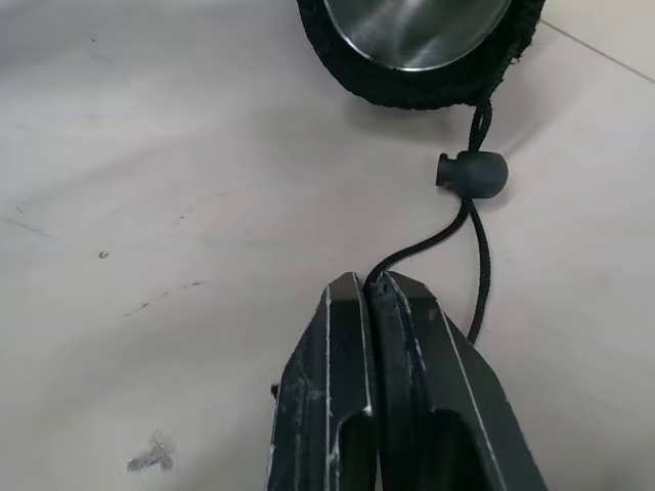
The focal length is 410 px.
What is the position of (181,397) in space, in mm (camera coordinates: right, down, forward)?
(-31, 34, 90)

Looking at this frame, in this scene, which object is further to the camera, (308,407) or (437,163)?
(437,163)

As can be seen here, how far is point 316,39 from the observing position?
0.347 ft

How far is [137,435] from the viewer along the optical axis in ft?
0.284

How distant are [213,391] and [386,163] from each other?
2.99 inches

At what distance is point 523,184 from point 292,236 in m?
0.067

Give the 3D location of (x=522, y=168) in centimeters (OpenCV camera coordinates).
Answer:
(5.8, -2.2, 11.7)

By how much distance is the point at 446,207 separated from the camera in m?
0.112

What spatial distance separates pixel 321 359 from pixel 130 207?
77mm

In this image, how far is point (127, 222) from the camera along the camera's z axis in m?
0.110

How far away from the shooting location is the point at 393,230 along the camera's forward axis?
0.109m

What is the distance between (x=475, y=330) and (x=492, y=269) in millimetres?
18

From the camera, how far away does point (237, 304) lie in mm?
100

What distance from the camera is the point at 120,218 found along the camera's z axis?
11.1cm

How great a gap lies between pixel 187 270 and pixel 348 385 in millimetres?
60

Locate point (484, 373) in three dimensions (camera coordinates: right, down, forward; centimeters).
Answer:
(2.6, 2.1, 6.5)

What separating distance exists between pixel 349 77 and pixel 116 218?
0.245 feet

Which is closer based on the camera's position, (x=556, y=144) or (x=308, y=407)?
(x=308, y=407)

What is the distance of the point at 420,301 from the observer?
0.256 ft

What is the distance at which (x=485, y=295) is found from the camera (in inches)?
3.96
